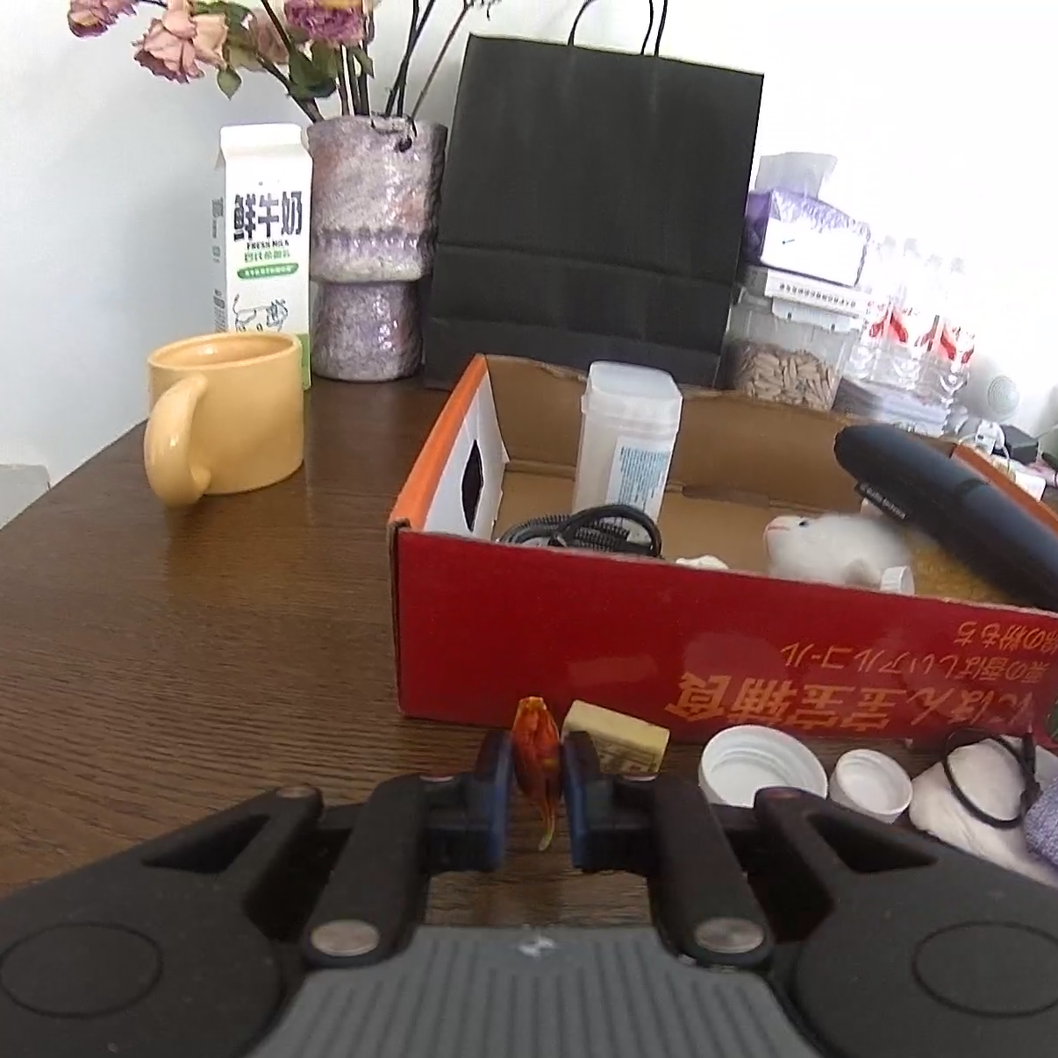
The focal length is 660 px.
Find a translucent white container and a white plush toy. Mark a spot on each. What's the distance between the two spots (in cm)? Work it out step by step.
Translucent white container: pixel (629, 405), depth ≈ 28.3 cm
White plush toy: pixel (829, 548), depth ≈ 25.8 cm
Gap in the image plane ≈ 10.5 cm
Depth gap = 28.3 - 25.8 = 2.5 cm
Total distance = √(gap in the image plane² + depth gap²) = √(10.5² + 2.5²) = 10.8 cm
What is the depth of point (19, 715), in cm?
18.2
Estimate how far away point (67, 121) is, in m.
0.466
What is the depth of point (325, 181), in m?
0.451
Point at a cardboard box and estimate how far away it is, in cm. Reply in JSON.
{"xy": [687, 651], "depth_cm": 19.3}
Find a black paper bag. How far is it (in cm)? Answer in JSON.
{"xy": [595, 183], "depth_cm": 46.9}
